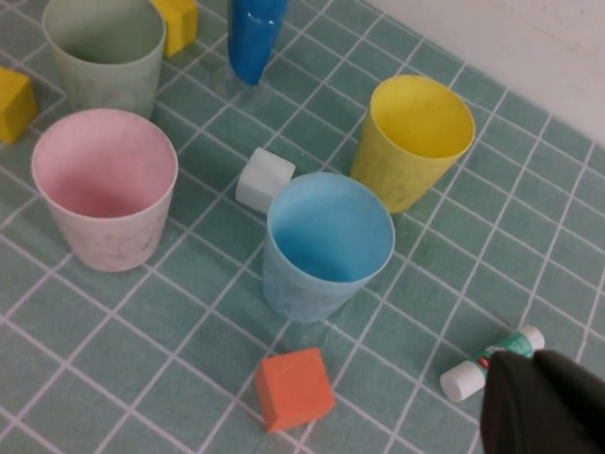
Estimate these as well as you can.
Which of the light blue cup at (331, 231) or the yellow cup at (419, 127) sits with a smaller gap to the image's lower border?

the light blue cup

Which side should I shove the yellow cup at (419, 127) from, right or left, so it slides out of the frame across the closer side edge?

left

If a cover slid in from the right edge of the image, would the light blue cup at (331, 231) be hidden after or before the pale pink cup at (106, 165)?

before

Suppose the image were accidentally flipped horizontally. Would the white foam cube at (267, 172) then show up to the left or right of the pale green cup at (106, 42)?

left

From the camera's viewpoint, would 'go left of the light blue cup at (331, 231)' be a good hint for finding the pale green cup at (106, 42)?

yes

